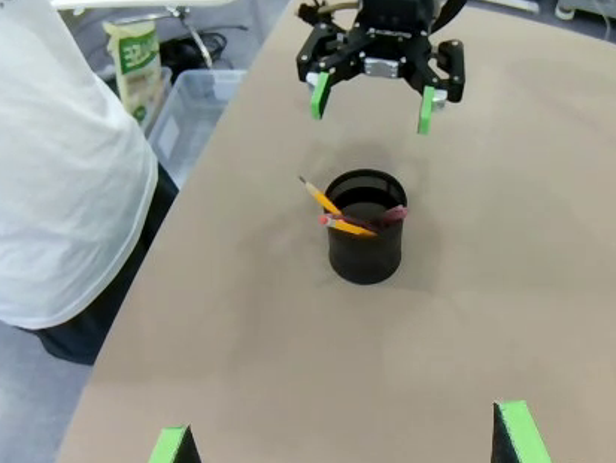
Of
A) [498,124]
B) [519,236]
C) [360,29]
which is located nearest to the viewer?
[360,29]

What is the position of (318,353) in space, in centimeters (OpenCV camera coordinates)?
(1.0, 12.6, 55.3)

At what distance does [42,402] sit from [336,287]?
4.448 feet

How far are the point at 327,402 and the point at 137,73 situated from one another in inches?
63.96

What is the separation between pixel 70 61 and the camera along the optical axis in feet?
2.047

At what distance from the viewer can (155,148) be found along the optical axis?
1820 millimetres

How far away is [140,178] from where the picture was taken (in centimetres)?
79.0

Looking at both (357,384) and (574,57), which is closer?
(357,384)

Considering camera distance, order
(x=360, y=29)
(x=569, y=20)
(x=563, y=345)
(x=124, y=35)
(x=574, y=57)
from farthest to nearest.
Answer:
(x=569, y=20) > (x=124, y=35) > (x=574, y=57) > (x=563, y=345) > (x=360, y=29)

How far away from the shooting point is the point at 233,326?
22.81 inches

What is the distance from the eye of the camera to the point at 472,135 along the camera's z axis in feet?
2.293

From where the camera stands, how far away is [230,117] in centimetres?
75.3

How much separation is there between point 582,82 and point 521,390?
0.504 metres

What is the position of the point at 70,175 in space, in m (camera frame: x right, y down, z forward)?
(-0.300, -0.075, 0.642)

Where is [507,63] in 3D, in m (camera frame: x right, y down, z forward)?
(0.305, -0.265, 0.775)

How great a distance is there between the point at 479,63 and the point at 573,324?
1.422ft

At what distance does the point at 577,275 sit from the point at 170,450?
56.4 centimetres

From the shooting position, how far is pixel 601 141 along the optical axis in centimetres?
67.9

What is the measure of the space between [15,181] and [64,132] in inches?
3.45

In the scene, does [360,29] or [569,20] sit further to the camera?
[569,20]

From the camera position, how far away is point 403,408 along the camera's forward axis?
51.3 cm

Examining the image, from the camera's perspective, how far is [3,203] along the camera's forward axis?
574mm
